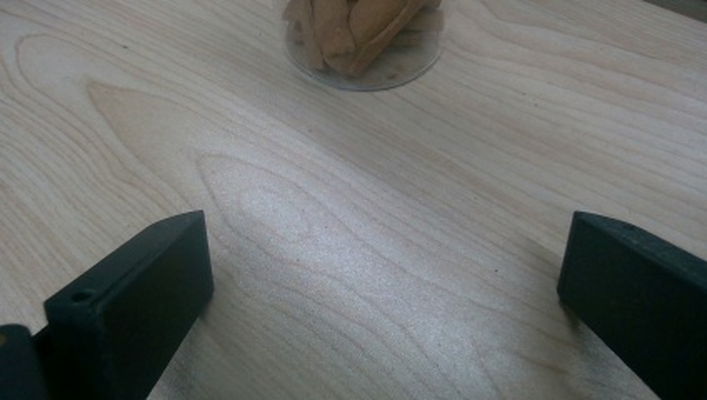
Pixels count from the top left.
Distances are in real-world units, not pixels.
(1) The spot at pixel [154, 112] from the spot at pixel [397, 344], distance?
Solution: I'd say 9 centimeters.
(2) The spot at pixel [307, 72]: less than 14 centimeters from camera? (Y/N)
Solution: Y
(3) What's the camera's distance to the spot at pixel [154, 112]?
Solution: Depth: 10 centimeters.
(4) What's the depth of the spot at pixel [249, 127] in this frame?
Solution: Around 10 centimeters.
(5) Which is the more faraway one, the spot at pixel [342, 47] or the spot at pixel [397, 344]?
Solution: The farther one is the spot at pixel [342, 47].
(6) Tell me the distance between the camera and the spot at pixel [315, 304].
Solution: About 8 centimeters from the camera.
